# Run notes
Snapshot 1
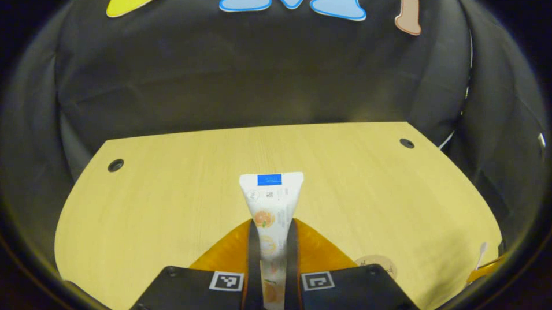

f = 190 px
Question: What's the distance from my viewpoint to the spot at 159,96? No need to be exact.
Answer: approx. 45 centimeters

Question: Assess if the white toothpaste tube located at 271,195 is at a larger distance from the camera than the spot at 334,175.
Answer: no

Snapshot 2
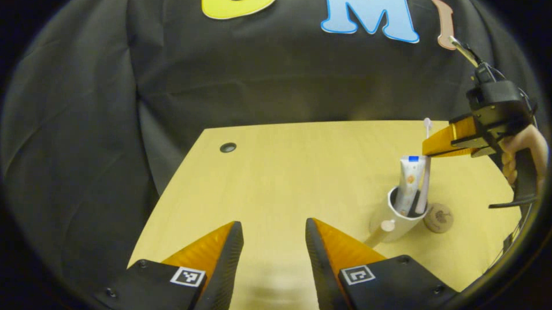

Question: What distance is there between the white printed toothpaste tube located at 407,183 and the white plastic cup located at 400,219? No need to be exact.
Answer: approx. 7 centimeters

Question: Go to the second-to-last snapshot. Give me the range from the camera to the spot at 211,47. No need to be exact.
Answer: approx. 38 centimeters

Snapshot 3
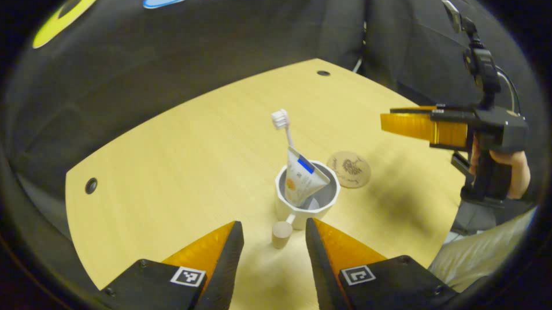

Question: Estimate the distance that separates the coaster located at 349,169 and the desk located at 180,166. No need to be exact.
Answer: approx. 37 centimeters

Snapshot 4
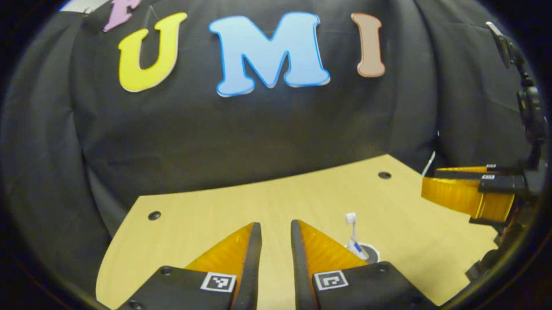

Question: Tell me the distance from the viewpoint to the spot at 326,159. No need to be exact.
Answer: approx. 70 centimeters

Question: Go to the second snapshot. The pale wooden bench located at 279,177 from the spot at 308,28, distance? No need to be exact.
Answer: approx. 56 centimeters

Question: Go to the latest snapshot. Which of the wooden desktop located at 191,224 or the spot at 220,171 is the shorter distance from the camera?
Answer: the wooden desktop located at 191,224

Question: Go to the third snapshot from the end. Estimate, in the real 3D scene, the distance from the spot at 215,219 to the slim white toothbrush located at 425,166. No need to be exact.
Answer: approx. 44 centimeters

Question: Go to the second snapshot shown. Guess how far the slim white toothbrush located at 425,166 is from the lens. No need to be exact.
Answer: approx. 23 centimeters

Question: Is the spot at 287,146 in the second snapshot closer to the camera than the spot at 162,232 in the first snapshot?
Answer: no

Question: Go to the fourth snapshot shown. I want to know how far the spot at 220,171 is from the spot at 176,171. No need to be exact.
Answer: approx. 18 centimeters

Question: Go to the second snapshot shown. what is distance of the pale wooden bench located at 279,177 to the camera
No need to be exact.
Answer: approx. 49 centimeters

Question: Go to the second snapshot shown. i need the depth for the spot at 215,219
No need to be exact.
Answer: approx. 39 centimeters

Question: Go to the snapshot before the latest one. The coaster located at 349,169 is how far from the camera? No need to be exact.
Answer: approx. 36 centimeters

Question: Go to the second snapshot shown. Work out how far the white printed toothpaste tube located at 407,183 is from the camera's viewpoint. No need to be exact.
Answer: approx. 24 centimeters

